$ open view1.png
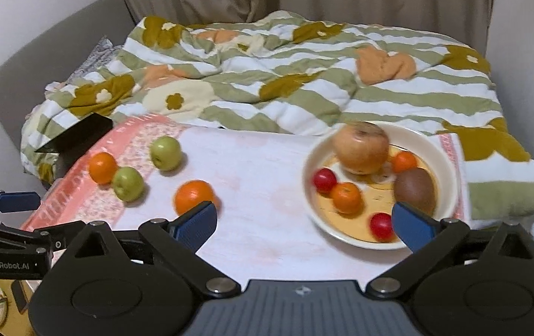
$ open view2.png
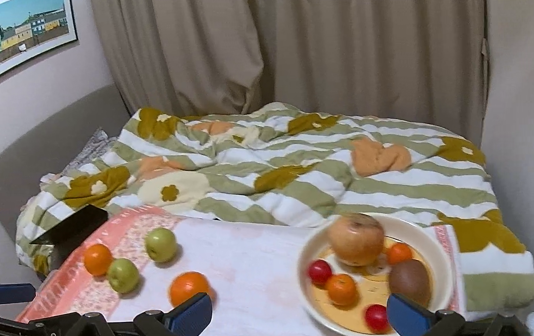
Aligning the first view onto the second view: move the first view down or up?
down
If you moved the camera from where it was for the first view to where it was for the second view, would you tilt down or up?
up
